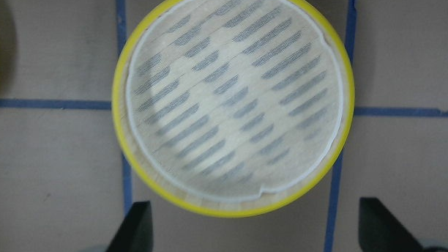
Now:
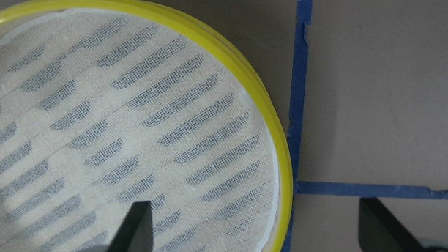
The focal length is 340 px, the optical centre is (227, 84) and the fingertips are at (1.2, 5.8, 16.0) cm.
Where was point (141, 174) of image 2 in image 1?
[250, 99]
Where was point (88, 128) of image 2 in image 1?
[217, 68]
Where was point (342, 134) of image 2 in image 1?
[379, 72]
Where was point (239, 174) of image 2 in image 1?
[314, 97]
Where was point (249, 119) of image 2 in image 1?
[322, 59]
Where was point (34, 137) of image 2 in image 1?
[182, 75]
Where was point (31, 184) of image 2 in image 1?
[178, 108]
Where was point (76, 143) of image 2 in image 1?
[209, 78]
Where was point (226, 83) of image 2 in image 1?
[307, 36]
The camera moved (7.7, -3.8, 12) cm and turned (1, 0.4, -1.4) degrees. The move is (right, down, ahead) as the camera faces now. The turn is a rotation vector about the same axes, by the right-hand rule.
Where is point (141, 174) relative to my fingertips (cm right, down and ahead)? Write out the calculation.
Same point in image 1: (250, 99)
Lens distortion: small
With the camera's turn undone = (250, 99) rotated by (-1, -0.4, 1.4) degrees = (247, 105)
Parallax in x = 247 - 141 = 106 px
Pixels from centre = 247 - 227 = 20 px
Depth = (focal length * move right - pixels from centre * move ahead) / parallax = (340 * 7.7 - 20 * 12) / 106 = (2618 - 240) / 106 = 2378 / 106 = 22.4 cm
Right of the camera = (x - centre x) * depth / focal length = (141 - 227) * 22.4 / 340 = -5.7 cm
Down from the camera = (y - centre y) * depth / focal length = (174 - 84) * 22.4 / 340 = 5.9 cm
From the fingertips = (right, down, depth) - fingertips = (-5.7, 5.9, 22.4) - (1.2, 5.8, 16.0) = (-6.9, 0.1, 6.4) cm
Between the fingers? no
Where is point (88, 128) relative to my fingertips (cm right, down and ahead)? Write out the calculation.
Same point in image 1: (217, 68)
Lens distortion: small
With the camera's turn undone = (217, 68) rotated by (-1, -0.4, 1.4) degrees = (215, 74)
Parallax in x = 215 - 88 = 127 px
Pixels from centre = 215 - 227 = -12 px
Depth = (focal length * move right - pixels from centre * move ahead) / parallax = (340 * 7.7 - (-12) * 12) / 127 = (2618 - (-144)) / 127 = 2762 / 127 = 21.7 cm
Right of the camera = (x - centre x) * depth / focal length = (88 - 227) * 21.7 / 340 = -8.9 cm
Down from the camera = (y - centre y) * depth / focal length = (128 - 84) * 21.7 / 340 = 2.8 cm
From the fingertips = (right, down, depth) - fingertips = (-8.9, 2.8, 21.7) - (1.2, 5.8, 16.0) = (-10.1, -3.0, 5.7) cm
Between the fingers? no
